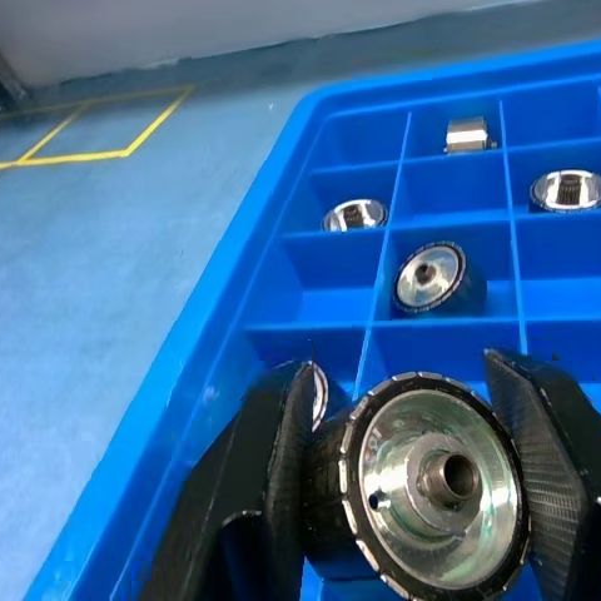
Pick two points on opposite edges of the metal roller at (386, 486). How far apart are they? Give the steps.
Real size ~ 3.9 cm
Endpoints: (302, 486), (522, 486)
Size in pixels = 522 - 302 = 220 px
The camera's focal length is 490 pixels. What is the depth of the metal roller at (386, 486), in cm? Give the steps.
Depth = focal length * real size / size in pixels = 490 * 3.9 / 220 = 8.7 cm
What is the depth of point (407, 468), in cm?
8.1
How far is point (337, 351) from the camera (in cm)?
18.5
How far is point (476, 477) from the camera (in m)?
0.08
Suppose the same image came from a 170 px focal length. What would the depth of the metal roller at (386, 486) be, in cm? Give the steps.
Depth = focal length * real size / size in pixels = 170 * 3.9 / 220 = 3.0 cm
